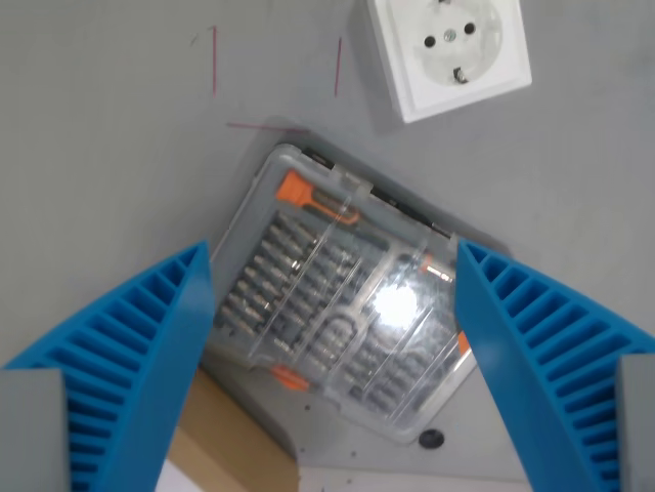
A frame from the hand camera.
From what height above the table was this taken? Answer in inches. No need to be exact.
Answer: 13
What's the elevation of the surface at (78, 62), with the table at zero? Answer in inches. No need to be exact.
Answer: 0
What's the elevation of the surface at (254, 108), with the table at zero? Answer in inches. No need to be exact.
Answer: 0
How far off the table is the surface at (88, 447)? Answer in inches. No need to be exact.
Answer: 11
